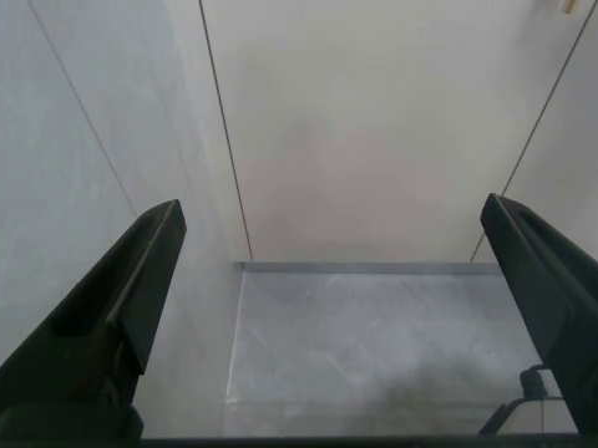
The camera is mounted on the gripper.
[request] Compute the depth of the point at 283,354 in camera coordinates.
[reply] 71.1 cm
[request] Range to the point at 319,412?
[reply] 65.0 cm
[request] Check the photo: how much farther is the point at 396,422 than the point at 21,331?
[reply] 43.4 cm
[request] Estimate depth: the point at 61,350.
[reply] 7.1 cm
